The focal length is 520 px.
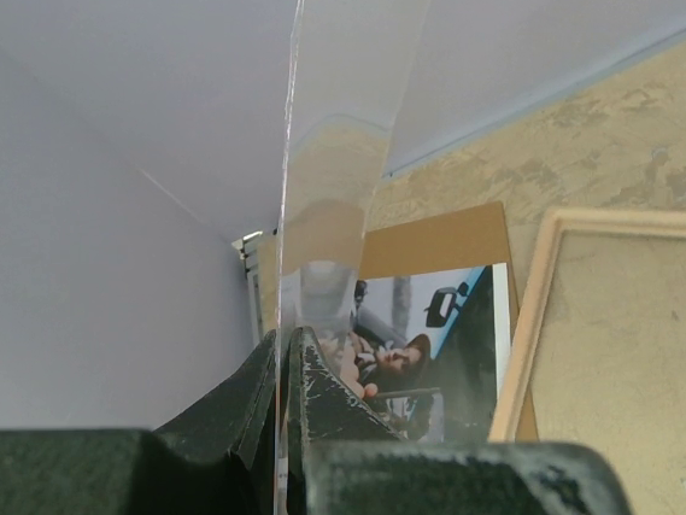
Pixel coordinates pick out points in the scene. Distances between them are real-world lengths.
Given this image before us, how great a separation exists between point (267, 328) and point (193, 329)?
0.414 ft

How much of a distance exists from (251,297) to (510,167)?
44.6 centimetres

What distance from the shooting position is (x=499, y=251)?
2.124 ft

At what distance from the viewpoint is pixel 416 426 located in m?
0.588

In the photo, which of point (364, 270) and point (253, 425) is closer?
point (253, 425)

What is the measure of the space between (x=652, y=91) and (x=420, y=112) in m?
0.290

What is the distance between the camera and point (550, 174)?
671 mm

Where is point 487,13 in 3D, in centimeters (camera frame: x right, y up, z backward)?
(17.4, 29.5, -62.9)

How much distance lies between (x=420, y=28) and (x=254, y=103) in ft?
0.750

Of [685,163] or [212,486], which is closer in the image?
[212,486]

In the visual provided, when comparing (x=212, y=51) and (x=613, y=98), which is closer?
(x=212, y=51)

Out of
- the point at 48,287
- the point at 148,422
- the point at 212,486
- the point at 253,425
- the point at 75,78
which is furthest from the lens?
the point at 75,78

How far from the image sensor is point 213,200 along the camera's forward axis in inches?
31.82

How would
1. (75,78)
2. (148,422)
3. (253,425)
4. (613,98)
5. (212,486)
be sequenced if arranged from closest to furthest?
(212,486), (253,425), (148,422), (75,78), (613,98)

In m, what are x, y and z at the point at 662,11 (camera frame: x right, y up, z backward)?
(0.404, 0.312, -0.665)

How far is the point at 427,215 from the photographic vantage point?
728 mm

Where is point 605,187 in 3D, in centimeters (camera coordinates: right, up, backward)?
(31.2, 8.4, -62.9)

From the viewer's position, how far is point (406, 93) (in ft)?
2.313

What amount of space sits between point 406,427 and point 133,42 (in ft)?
1.779

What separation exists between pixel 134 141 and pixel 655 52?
27.60 inches

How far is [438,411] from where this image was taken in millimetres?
586

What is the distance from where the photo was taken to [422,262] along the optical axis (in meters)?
0.689

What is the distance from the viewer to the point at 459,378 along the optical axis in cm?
59.3
